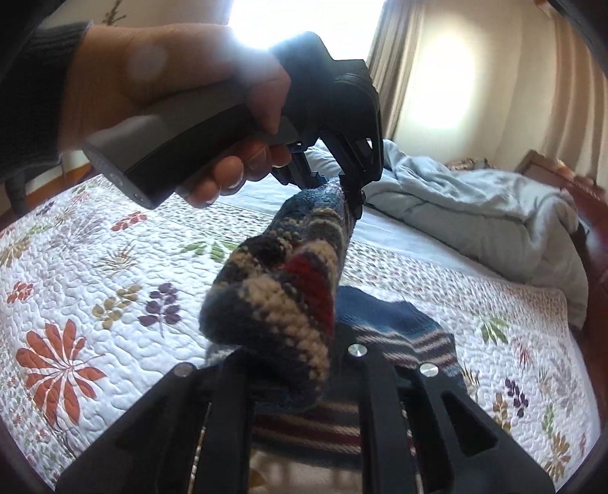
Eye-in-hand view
Tell which is farther away: point (403, 89) or point (108, 218).
Options: point (108, 218) | point (403, 89)
point (403, 89)
How long would a straight line from point (126, 302) to point (207, 214) be?
Options: 45.7 centimetres | 21.5 centimetres | 31.4 centimetres
31.4 centimetres
Can you estimate how far point (417, 187) is from point (108, 218)?
Options: 87.8 centimetres | 128.7 centimetres
87.8 centimetres
Please estimate how far point (465, 348) lies from point (446, 327).
Options: 12.4 centimetres | 6.1 centimetres
6.1 centimetres
what is distance of point (207, 214) to the camera
Options: 53.2 centimetres | 95.3 centimetres | 29.7 centimetres
53.2 centimetres
What is the depth value of point (126, 302)?
Options: 54.6 centimetres | 26.5 centimetres
26.5 centimetres
